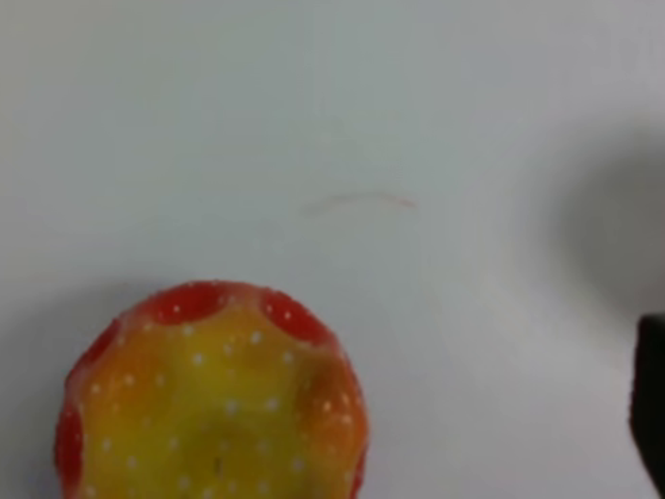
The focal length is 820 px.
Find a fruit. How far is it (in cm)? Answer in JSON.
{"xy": [214, 391], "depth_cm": 15.0}
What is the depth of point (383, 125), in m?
0.227
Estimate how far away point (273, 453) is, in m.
0.149
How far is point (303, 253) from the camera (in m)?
0.218
